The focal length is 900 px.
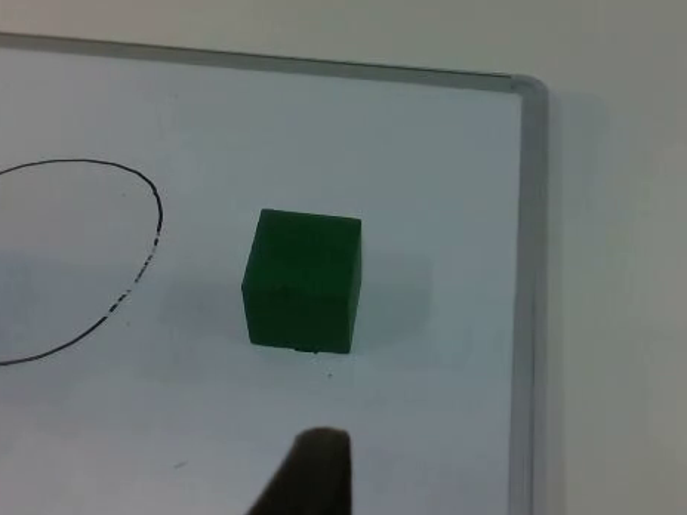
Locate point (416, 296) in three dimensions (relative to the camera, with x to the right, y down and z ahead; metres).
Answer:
(0.038, 0.020, 0.466)

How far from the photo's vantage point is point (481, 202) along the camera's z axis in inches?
20.03

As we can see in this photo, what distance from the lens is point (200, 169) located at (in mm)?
531

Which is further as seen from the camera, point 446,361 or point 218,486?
point 446,361

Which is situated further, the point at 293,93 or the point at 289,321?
the point at 293,93

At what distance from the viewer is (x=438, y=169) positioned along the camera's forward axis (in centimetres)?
52.6

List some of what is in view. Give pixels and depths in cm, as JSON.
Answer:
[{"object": "green cube", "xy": [302, 281], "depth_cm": 41.3}, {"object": "circle", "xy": [45, 261], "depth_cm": 48.9}]

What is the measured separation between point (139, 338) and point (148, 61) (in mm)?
222

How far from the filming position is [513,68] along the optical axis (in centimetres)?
58.9

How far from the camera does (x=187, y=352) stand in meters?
0.449

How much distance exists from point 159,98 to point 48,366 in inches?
7.88

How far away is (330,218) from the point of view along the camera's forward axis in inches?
17.21

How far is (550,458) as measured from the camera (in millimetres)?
407

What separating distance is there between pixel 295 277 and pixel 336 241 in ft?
0.093

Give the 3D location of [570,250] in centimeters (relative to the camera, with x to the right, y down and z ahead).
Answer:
(12.4, -0.4, 48.6)

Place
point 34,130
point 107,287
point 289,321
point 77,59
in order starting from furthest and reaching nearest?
point 77,59, point 34,130, point 107,287, point 289,321

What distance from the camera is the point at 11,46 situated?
61.1 cm

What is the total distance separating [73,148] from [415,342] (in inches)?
9.57
